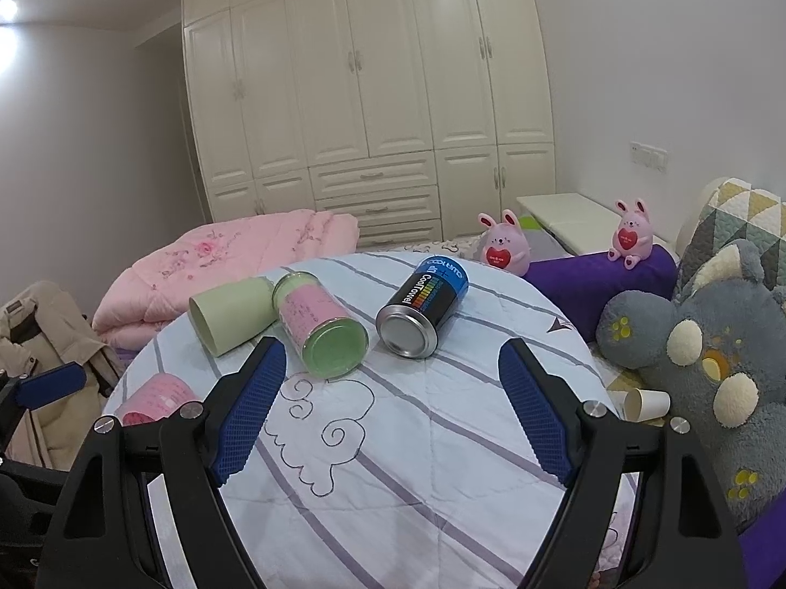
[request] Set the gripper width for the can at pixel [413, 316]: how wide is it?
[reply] 2.1 inches
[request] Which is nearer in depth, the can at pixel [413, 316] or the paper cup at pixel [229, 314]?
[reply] the can
